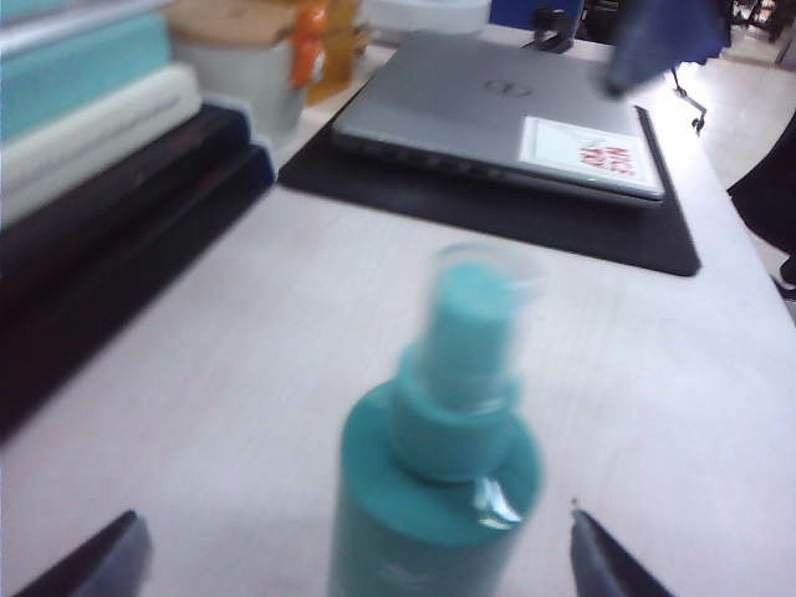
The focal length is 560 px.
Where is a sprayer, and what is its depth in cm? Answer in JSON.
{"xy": [435, 499], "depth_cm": 11.4}
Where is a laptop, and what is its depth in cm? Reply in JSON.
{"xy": [498, 112], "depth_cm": 44.6}
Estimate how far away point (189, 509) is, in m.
0.18
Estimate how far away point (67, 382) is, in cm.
21.7
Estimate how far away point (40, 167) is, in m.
0.23
